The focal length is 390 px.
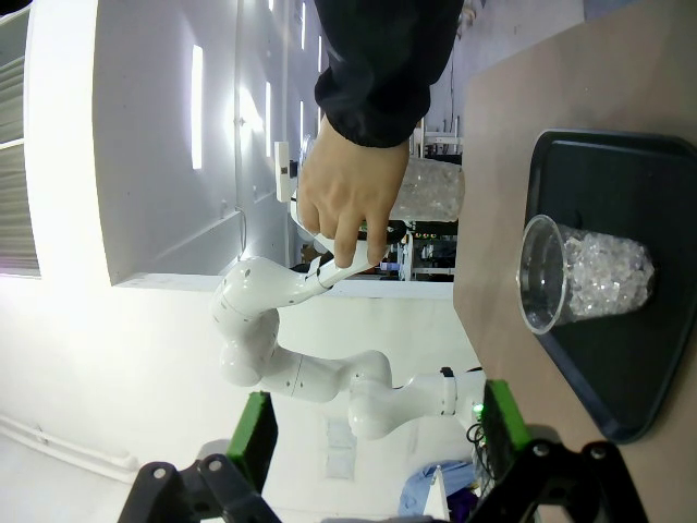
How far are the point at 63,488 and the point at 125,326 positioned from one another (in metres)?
1.648

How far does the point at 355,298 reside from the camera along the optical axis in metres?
1.959

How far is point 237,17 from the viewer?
11.596 ft

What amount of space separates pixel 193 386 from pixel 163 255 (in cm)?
102.4

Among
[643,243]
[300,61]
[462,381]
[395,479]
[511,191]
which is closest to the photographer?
[643,243]

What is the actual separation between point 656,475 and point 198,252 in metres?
3.366

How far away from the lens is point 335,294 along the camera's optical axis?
6.428 ft

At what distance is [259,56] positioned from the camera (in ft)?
14.631

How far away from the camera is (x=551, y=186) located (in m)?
0.455

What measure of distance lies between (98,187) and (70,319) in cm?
84.9

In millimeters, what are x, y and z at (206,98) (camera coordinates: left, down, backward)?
(1288, -1577, -3080)

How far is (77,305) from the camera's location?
6.285 ft

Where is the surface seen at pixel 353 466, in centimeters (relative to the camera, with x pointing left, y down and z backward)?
(-2.3, 127.0, -235.2)

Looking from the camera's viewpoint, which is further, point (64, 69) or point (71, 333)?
point (71, 333)

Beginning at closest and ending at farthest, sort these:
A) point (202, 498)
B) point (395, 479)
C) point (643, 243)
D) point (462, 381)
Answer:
1. point (202, 498)
2. point (643, 243)
3. point (462, 381)
4. point (395, 479)

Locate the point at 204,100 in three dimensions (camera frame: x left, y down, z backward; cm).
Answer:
(129.6, -154.3, -305.3)

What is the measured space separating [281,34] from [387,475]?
19.622 feet

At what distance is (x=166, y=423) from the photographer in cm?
213.9

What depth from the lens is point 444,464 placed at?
229.0cm

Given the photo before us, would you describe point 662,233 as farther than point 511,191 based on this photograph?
No

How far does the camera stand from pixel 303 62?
629.1 centimetres

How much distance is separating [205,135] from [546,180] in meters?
3.286

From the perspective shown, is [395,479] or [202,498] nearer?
[202,498]
